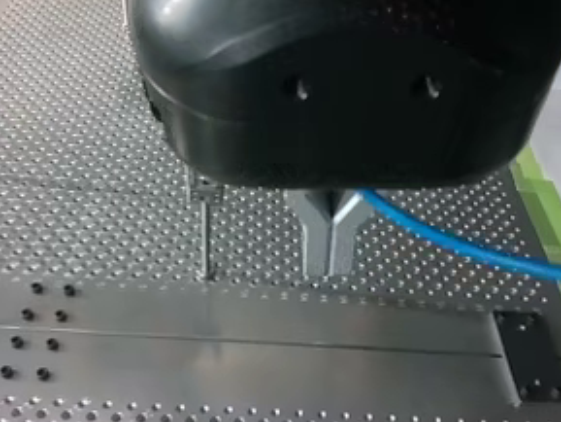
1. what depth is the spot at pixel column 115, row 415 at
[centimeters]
About 48.8 centimeters
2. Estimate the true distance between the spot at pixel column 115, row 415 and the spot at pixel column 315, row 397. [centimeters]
About 17.0 centimeters
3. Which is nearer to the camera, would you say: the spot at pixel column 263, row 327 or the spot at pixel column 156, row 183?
The spot at pixel column 263, row 327
